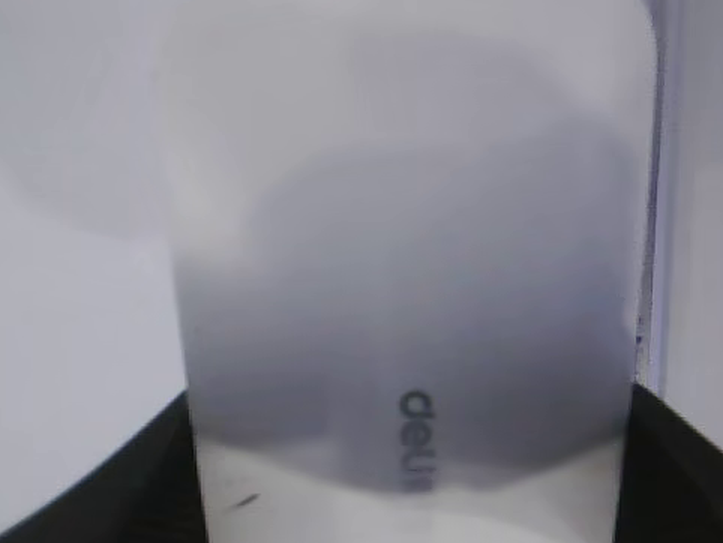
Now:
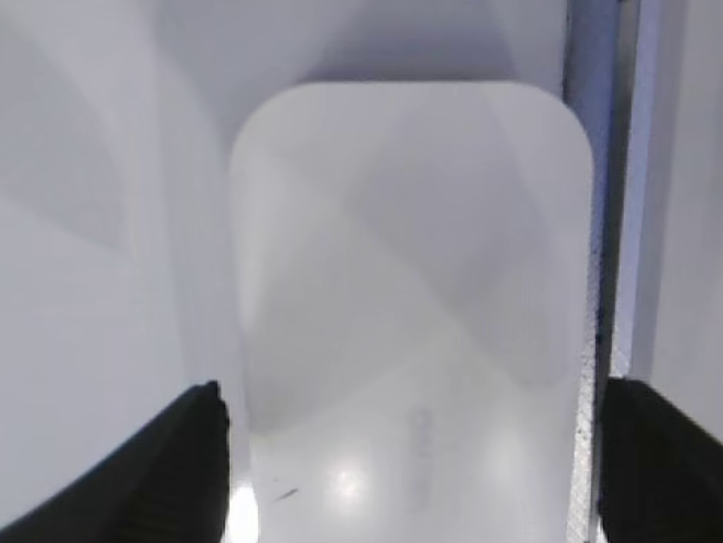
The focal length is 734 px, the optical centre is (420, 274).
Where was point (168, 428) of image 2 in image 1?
on the gripper
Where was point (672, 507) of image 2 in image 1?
on the gripper
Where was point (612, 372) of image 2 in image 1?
[661, 375]
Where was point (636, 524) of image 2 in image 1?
on the gripper
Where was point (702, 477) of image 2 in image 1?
on the gripper
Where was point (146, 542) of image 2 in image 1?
on the gripper
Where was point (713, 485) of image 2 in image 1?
on the gripper
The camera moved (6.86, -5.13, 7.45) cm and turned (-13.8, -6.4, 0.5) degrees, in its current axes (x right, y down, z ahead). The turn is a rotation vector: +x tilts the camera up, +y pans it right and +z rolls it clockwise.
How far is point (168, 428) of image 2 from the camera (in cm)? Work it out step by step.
Match in image 1: it moves with the camera, so can't triangulate
Estimated depth: about 10.0 cm
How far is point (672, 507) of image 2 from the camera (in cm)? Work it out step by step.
Match in image 1: it moves with the camera, so can't triangulate
Estimated depth: about 9.3 cm
